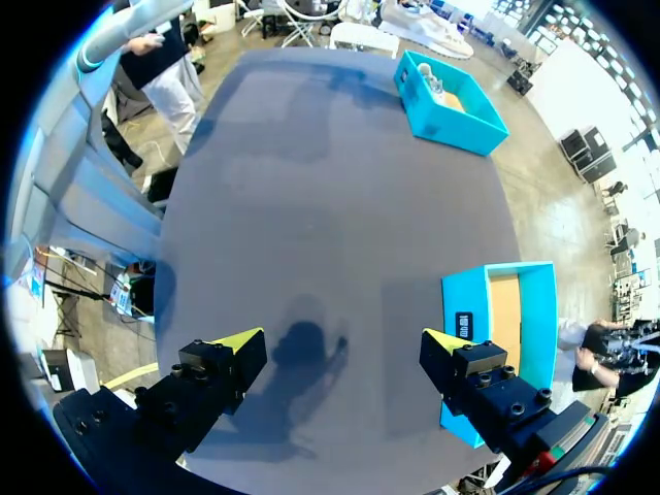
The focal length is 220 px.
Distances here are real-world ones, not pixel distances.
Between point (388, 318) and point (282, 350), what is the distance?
21.4 centimetres

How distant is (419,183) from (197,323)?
0.59 meters

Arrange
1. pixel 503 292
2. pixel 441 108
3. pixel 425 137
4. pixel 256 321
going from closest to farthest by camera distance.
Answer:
pixel 256 321
pixel 441 108
pixel 503 292
pixel 425 137

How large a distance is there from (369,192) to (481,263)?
1.098ft

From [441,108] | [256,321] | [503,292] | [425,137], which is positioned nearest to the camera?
[256,321]

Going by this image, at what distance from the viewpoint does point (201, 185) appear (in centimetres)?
41.3

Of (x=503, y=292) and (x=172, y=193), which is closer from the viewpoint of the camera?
(x=172, y=193)

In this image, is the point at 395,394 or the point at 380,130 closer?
the point at 395,394

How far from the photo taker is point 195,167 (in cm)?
42.0

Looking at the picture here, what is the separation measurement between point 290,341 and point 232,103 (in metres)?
0.68

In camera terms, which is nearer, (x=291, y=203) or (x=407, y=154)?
(x=291, y=203)

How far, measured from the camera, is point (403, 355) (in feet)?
1.30

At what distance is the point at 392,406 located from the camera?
1.198ft

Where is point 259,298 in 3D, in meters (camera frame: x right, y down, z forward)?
(-0.160, 0.084, 0.381)

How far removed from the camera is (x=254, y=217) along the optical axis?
1.366ft

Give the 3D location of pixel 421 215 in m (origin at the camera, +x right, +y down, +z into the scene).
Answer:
(0.179, -0.090, 0.478)

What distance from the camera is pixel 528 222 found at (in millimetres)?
1596

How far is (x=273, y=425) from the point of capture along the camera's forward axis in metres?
0.32

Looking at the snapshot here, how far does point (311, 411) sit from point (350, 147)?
59.8 cm

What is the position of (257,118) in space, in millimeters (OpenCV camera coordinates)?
(-241, -375, 481)

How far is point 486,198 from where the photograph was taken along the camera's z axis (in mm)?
535

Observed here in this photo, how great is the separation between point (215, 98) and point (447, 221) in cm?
80.8

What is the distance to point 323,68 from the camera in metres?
0.58
